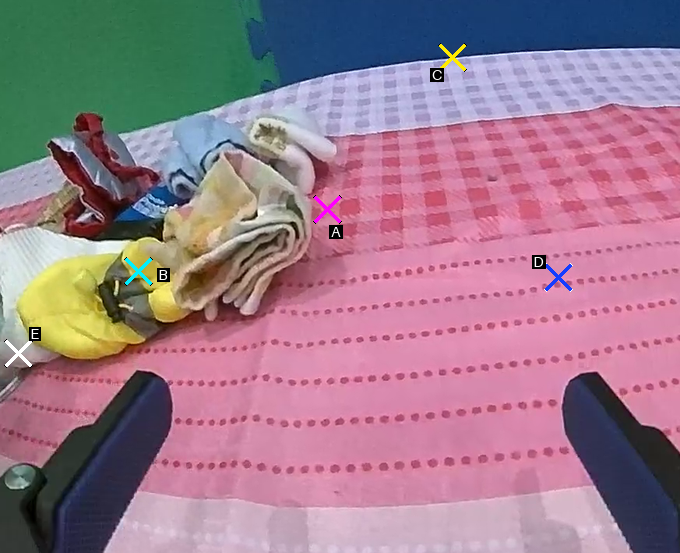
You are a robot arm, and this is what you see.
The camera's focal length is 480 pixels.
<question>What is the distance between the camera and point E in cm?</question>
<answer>22.4</answer>
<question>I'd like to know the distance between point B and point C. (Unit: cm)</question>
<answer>40.6</answer>
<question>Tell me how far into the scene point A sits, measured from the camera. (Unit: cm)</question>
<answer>29.0</answer>
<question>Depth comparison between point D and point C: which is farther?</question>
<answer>point C</answer>
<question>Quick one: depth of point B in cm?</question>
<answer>22.2</answer>
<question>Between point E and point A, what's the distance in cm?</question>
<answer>20.7</answer>
